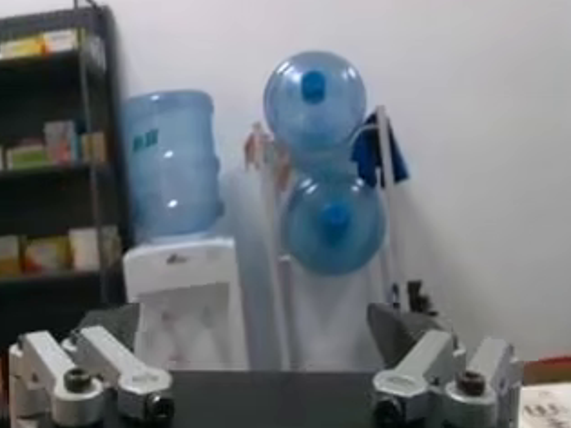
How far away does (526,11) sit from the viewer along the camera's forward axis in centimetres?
196.9

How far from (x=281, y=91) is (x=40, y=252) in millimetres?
920

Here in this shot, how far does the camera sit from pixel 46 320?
75.08 inches

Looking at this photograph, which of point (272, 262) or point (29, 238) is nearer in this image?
point (272, 262)

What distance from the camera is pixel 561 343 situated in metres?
2.036

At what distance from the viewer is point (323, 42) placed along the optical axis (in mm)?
1949

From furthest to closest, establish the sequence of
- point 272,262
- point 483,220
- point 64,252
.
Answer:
point 483,220 → point 64,252 → point 272,262

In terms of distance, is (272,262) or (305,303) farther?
(305,303)

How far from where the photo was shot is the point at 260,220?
6.440 feet

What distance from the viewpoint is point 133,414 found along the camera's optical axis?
150 mm

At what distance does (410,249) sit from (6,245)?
1.290m

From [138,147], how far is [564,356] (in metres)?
1.504

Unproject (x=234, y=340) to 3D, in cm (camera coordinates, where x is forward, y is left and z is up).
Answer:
(159.3, 13.9, -33.1)

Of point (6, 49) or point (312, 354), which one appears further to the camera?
point (312, 354)

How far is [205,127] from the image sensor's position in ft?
5.448

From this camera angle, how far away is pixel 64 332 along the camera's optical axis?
1912 mm

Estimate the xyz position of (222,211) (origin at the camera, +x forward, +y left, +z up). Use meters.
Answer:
(1.689, 0.184, 0.009)

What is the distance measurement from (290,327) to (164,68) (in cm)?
94.3

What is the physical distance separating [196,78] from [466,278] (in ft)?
3.584

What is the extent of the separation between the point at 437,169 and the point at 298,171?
542mm

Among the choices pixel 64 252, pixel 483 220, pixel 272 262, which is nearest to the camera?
pixel 272 262

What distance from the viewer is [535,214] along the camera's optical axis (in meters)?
2.009

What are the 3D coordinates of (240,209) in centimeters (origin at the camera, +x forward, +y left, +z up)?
(196.4, 15.4, 1.6)
